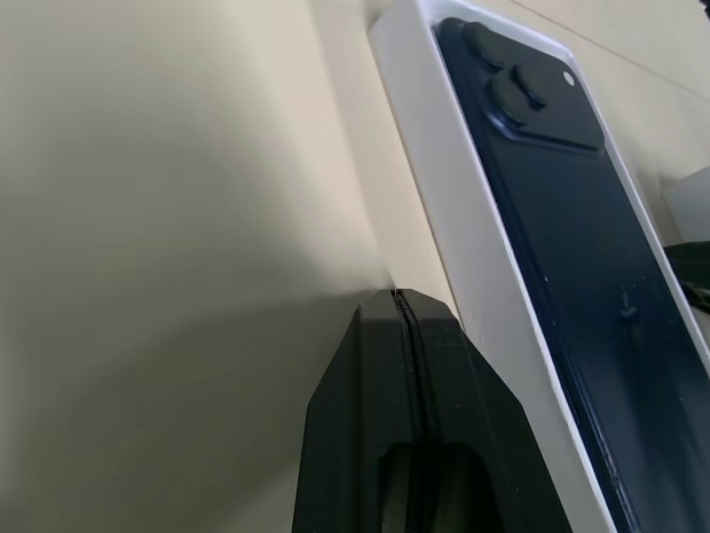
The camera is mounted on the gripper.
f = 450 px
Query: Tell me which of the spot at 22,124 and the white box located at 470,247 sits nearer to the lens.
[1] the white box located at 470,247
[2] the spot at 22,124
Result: 2
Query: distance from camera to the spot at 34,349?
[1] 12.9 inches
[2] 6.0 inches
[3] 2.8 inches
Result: 3
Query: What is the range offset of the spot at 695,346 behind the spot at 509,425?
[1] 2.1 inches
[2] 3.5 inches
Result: 2
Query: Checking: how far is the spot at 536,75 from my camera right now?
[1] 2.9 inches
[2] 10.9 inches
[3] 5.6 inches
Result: 3
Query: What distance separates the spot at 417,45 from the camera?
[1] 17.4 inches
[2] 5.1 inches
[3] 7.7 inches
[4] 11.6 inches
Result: 2
